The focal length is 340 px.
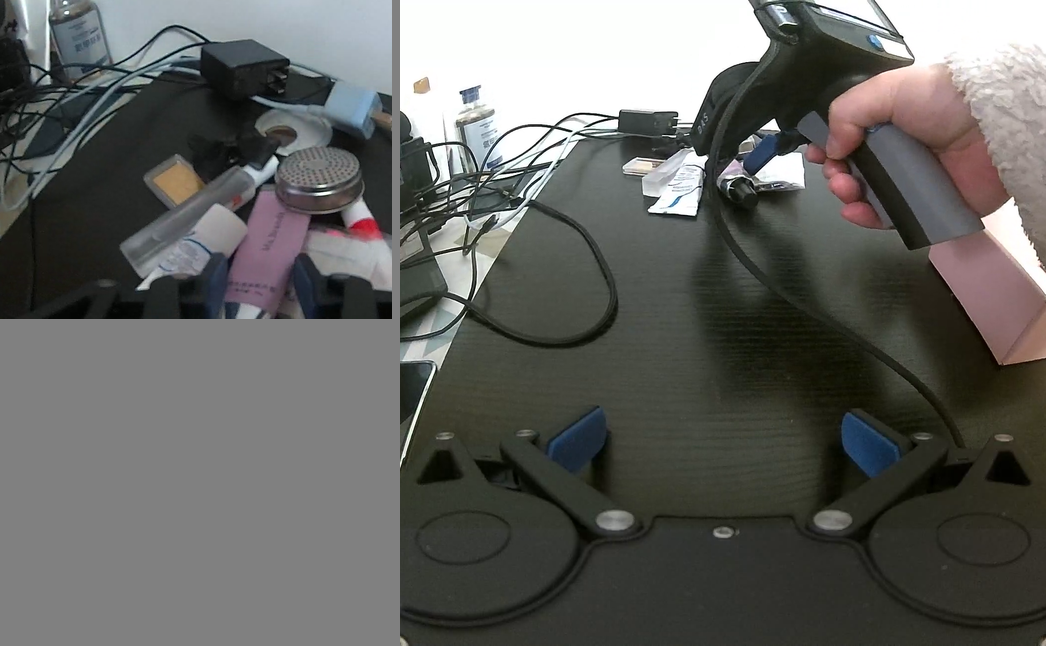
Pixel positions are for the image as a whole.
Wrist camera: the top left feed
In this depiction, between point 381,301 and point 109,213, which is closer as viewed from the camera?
point 381,301

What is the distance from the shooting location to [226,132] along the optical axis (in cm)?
26.4

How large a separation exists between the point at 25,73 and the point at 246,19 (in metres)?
0.312

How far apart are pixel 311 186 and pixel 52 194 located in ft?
0.626

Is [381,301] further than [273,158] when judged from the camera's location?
No

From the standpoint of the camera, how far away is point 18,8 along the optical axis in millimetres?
437

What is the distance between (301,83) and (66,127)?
250 millimetres

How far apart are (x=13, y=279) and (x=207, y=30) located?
309mm

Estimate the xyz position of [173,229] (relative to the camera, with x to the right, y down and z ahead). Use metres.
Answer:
(-0.013, 0.038, 0.185)

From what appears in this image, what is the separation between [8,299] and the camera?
0.616 feet

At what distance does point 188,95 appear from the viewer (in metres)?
0.311

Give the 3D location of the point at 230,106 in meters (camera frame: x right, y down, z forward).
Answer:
(0.029, -0.045, 0.288)

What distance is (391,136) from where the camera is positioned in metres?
0.232

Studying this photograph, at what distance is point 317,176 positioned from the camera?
17.8cm

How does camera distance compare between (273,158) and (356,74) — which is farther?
(356,74)

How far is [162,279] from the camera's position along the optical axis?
0.091 m

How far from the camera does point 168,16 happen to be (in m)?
0.382

